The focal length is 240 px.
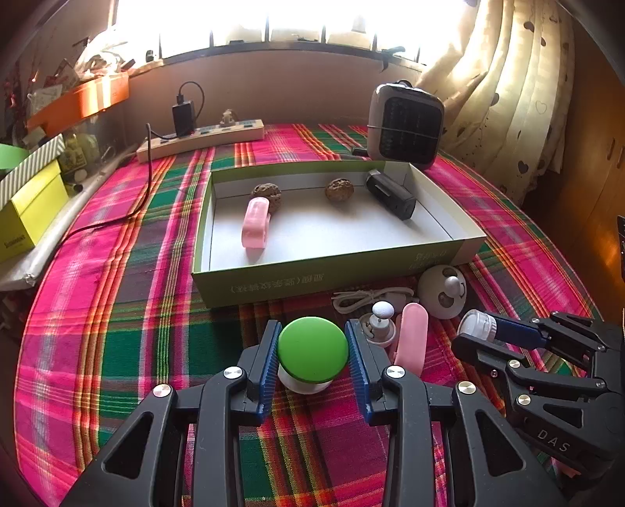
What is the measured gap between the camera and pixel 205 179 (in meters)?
0.279

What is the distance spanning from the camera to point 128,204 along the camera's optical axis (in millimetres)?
239

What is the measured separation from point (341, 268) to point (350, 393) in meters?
0.078

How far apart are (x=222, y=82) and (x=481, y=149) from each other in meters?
0.795

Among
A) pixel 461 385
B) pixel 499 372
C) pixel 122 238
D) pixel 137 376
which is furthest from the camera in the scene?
pixel 122 238

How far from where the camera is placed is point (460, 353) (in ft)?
0.412

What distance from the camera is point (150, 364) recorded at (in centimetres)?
12.1

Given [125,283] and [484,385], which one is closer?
[484,385]

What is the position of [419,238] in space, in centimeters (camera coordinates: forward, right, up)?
(22.0, 10.5, 2.6)

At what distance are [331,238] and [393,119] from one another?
0.723 feet

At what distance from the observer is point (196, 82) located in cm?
40.9

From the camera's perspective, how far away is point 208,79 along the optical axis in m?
0.413

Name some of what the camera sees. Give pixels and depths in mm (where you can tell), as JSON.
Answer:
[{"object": "window", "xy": [274, 19]}, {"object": "green box", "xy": [274, 281], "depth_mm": 146}]

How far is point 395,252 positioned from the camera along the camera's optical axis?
0.509 ft

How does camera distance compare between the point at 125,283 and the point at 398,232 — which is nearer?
the point at 125,283

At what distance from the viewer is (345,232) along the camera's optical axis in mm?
217

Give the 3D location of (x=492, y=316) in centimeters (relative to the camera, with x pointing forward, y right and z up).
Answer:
(13.3, 12.8, -3.6)

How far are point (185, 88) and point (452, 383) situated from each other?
2.335 feet
